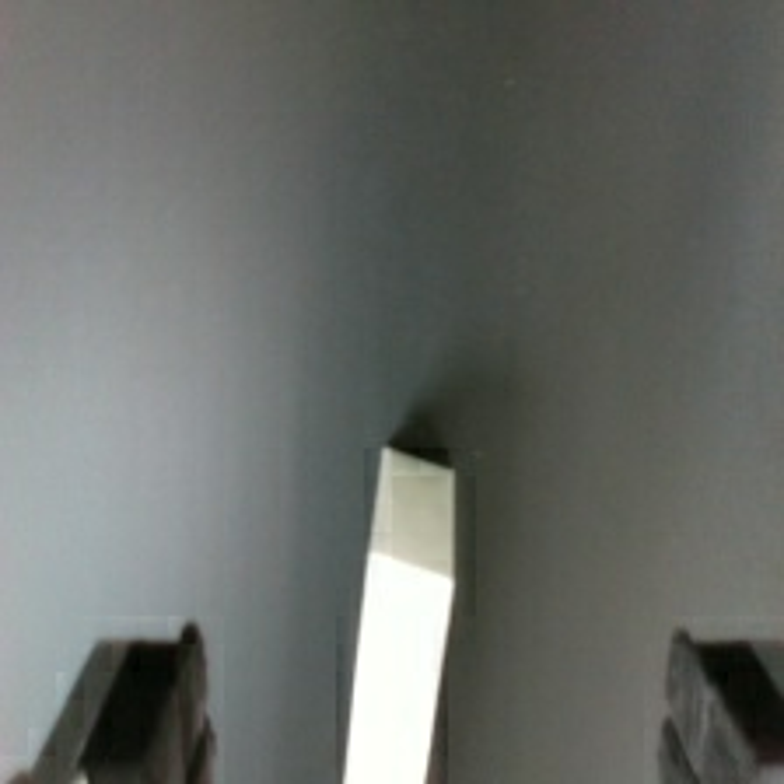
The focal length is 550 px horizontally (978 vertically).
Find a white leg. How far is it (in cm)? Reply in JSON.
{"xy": [411, 614], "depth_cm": 13.1}
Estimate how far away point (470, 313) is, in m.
0.148
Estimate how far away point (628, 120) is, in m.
0.133
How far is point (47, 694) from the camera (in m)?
0.193
